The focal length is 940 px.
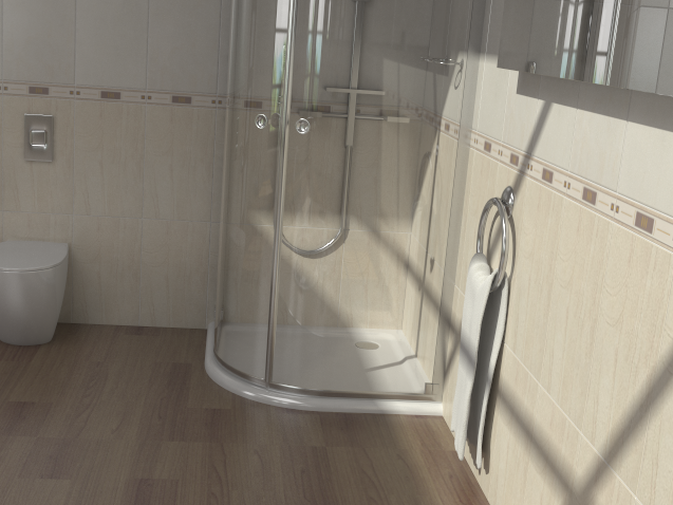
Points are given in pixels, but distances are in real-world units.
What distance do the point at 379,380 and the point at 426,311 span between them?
315 millimetres

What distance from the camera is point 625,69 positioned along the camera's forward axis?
1.85 metres

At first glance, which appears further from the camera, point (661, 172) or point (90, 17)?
point (90, 17)

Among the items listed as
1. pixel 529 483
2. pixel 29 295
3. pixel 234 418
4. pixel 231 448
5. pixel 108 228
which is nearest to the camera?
pixel 529 483

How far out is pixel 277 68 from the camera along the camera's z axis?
3.28 metres

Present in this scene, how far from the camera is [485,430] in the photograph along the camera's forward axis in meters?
2.96

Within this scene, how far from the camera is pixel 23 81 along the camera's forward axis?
3941 mm

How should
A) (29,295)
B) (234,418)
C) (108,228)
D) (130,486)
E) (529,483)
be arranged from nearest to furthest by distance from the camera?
(529,483), (130,486), (234,418), (29,295), (108,228)

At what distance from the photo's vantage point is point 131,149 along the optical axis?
13.3 feet

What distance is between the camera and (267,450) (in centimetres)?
311

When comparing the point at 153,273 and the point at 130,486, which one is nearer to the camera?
the point at 130,486

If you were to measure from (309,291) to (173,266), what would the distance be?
1.02 meters

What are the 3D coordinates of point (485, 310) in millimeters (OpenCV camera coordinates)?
(469, 182, 2976)

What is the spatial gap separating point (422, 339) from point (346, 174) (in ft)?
2.24

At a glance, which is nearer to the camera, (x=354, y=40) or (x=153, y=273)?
(x=354, y=40)

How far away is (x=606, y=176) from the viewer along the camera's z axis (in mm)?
2128

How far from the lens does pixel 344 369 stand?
3.47 meters

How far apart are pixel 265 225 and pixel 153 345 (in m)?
0.94

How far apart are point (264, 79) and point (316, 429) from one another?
1.25m

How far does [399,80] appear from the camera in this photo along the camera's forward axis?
3242 mm

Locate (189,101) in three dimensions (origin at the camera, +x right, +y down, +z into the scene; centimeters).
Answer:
(-64, -65, 404)

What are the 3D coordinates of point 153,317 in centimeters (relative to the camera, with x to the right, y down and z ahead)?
(-83, 30, 424)

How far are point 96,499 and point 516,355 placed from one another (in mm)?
1282
